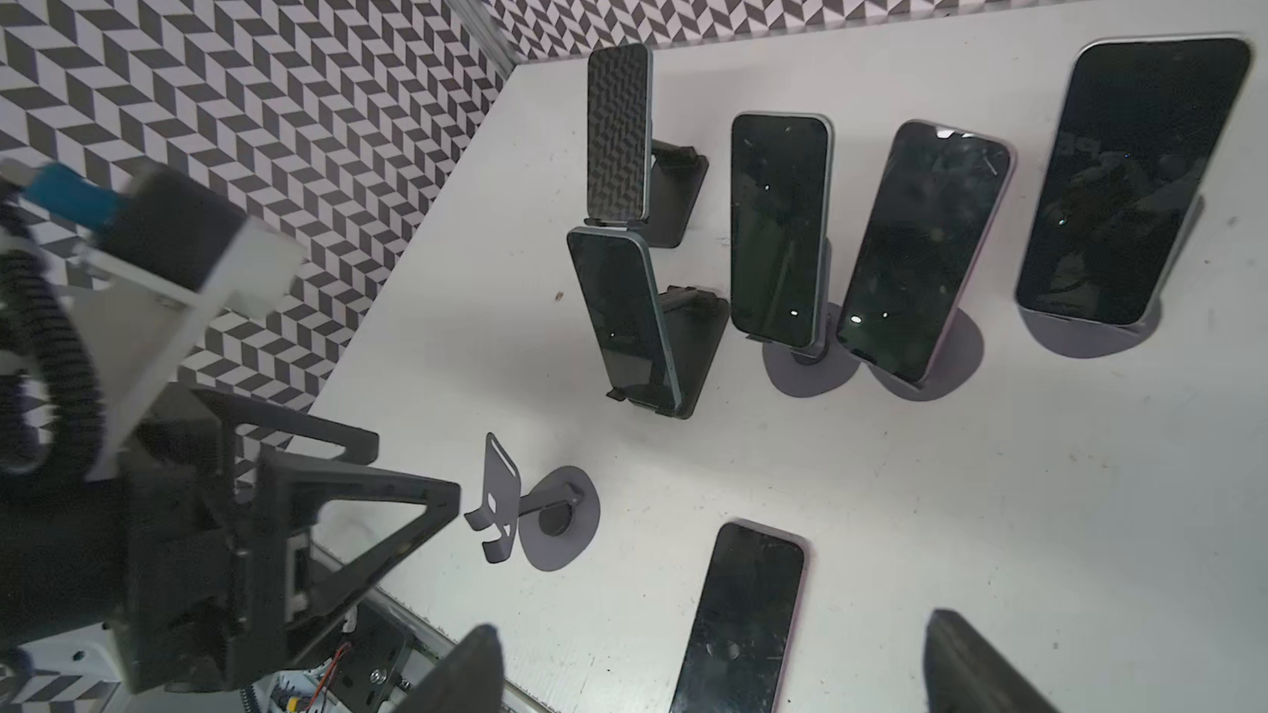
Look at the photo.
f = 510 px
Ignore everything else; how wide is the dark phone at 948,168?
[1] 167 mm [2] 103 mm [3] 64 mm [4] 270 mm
3
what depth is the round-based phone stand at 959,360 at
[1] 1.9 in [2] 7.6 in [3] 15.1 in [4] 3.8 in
3
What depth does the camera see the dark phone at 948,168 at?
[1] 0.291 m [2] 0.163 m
1
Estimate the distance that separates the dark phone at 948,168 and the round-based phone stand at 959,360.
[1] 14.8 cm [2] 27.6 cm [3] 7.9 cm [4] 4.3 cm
1
